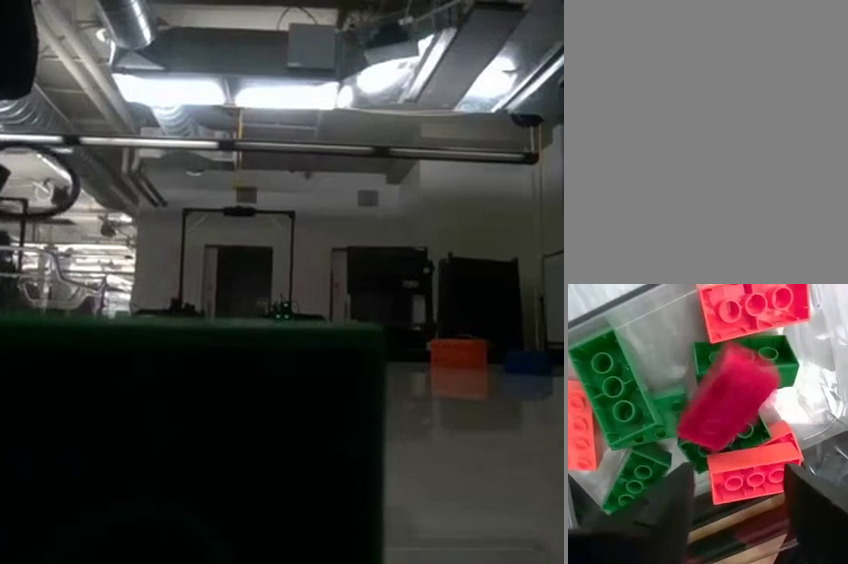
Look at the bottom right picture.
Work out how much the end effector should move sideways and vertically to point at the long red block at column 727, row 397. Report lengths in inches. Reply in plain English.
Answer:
To face the long red block at column 727, row 397 head-on, the hand should translate 0.3 in left and 1.0 in up.
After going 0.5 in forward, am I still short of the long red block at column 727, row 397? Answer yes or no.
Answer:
yes
